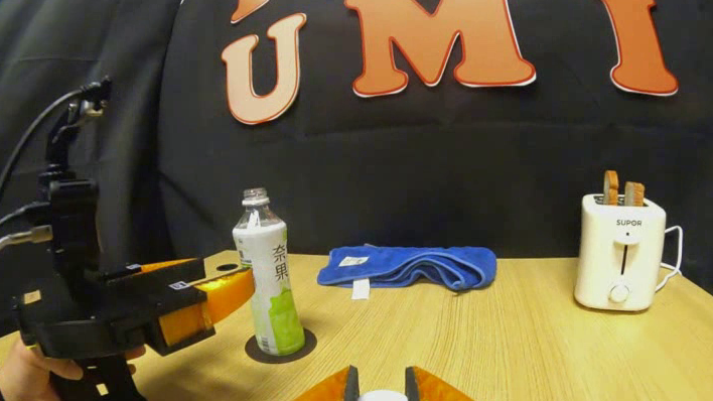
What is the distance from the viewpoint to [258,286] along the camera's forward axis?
1.040 feet

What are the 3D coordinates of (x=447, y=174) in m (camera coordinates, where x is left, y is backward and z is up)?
(-0.176, -0.604, 0.059)

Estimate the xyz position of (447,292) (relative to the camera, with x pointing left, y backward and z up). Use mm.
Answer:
(-146, -481, -167)

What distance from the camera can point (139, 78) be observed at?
0.907 m

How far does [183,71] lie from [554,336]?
1.286 metres

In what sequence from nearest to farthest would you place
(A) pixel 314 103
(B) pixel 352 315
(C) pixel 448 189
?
(B) pixel 352 315 < (C) pixel 448 189 < (A) pixel 314 103

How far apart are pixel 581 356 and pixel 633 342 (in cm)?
7.7

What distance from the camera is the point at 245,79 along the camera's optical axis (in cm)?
79.1

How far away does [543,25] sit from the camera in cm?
44.3

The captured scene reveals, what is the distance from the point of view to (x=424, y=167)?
0.623 m

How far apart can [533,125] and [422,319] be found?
427 mm

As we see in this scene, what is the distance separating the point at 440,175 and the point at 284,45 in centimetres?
54.0

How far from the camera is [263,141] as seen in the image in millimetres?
784

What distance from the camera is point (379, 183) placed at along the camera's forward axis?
674 mm

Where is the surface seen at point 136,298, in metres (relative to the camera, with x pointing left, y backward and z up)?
(0.151, -0.169, -0.069)

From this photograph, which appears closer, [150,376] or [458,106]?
[150,376]

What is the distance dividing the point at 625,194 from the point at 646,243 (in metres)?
0.157

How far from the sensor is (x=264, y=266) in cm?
31.8

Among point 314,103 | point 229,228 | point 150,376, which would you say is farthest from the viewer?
point 229,228

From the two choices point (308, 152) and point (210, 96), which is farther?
point (210, 96)

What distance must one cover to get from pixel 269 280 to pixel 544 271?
466 mm

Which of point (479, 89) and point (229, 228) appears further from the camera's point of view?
point (229, 228)

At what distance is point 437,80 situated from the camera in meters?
0.573
